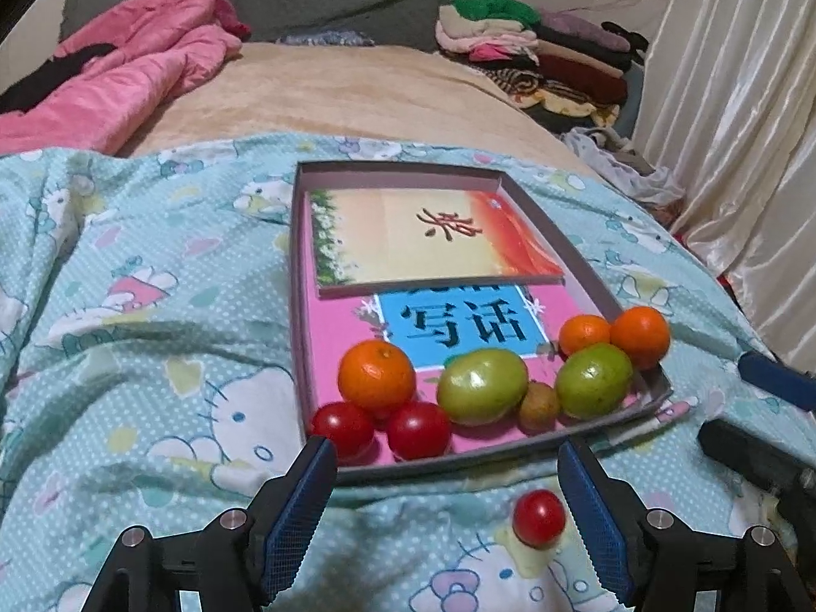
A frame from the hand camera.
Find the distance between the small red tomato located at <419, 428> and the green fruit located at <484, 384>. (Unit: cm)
4.0 cm

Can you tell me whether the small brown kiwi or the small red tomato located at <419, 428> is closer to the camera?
the small red tomato

